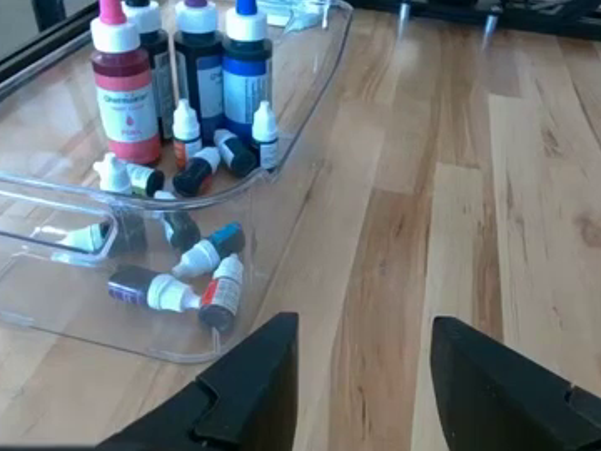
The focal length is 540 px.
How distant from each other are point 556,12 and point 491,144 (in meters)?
0.335

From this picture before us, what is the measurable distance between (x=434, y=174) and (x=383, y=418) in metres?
0.217

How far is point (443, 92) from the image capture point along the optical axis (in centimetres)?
52.0

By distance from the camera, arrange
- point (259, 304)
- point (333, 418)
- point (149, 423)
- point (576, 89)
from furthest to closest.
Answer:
point (576, 89) > point (259, 304) > point (333, 418) > point (149, 423)

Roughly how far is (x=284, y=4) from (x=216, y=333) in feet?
1.555

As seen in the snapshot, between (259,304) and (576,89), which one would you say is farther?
(576,89)

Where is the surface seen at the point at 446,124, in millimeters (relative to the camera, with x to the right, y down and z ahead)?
(128, -88, 471)

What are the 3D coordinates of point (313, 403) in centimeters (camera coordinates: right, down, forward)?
(0.6, 8.3, 24.9)

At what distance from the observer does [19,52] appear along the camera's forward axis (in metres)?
0.507

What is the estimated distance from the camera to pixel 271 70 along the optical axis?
385mm

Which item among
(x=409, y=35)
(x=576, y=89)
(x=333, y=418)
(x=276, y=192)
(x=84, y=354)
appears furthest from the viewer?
(x=409, y=35)

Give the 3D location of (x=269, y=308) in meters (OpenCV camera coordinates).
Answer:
(-0.017, 0.045, 0.295)

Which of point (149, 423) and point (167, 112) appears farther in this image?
point (167, 112)

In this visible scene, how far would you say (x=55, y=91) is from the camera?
483 millimetres

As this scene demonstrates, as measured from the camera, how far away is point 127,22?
0.343m

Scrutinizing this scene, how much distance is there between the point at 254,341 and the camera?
3.52 inches

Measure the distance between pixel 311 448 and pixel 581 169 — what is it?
0.325 meters

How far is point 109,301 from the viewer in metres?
0.294

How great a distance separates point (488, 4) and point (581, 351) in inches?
21.21

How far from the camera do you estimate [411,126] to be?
0.466 metres

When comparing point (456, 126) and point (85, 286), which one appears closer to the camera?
point (85, 286)

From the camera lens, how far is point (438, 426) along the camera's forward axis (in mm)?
241

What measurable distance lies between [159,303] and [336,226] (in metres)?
0.128
